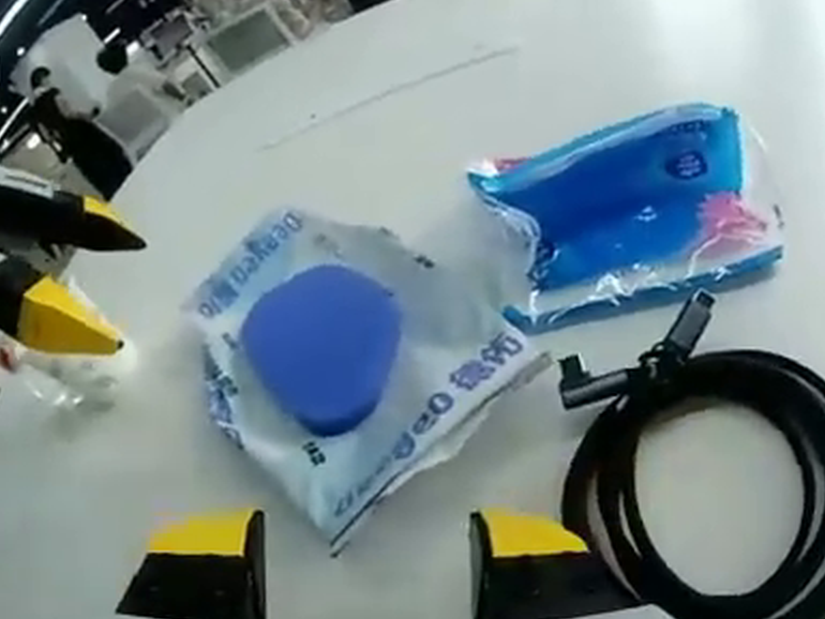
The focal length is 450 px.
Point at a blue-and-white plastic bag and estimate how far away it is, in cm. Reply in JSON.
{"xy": [461, 354], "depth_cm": 17.2}
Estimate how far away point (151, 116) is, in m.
2.32
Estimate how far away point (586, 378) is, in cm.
13.7
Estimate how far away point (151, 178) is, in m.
0.68
